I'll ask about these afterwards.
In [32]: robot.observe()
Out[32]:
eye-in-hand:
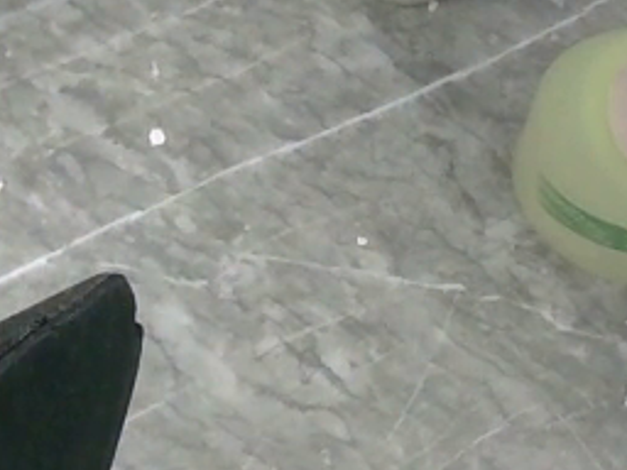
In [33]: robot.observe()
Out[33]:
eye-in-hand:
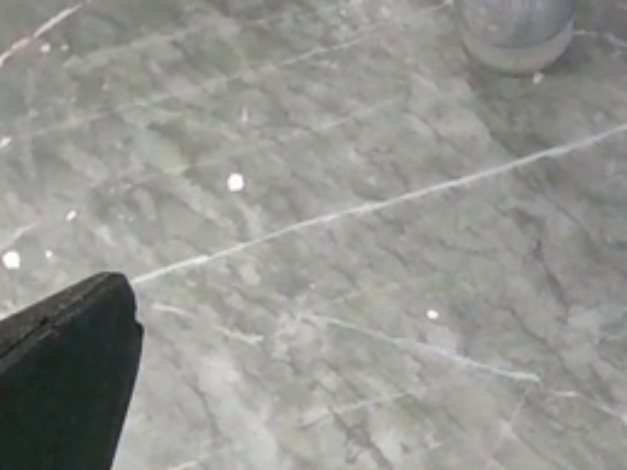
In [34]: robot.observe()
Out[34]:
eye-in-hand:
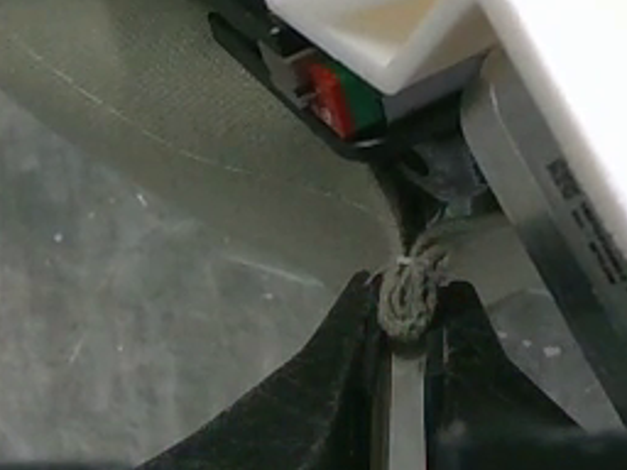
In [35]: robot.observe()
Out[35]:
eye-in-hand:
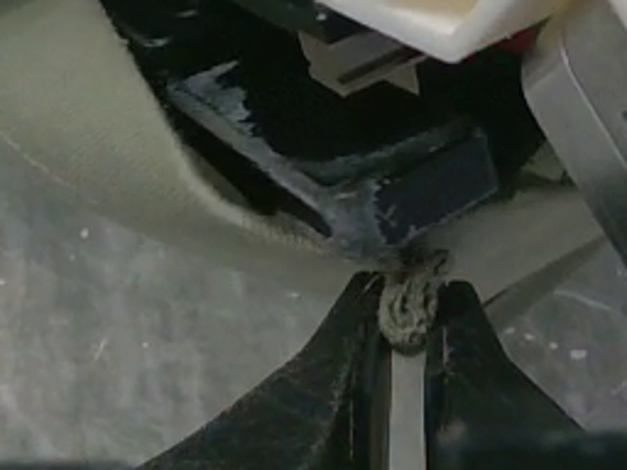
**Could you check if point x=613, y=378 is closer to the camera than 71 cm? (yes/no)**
yes

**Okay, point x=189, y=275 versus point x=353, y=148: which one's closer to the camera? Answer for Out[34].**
point x=353, y=148

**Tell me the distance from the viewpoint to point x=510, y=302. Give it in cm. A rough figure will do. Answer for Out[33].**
about 36 cm

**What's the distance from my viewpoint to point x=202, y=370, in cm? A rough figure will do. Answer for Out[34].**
about 40 cm

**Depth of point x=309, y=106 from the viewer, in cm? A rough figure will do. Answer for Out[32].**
about 42 cm

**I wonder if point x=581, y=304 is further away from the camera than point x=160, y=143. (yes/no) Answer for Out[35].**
yes

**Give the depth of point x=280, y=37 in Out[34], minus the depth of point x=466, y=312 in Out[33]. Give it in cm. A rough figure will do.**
-26 cm

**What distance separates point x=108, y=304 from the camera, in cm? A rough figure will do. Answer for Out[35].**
about 41 cm

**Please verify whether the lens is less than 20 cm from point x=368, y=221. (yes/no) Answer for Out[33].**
no

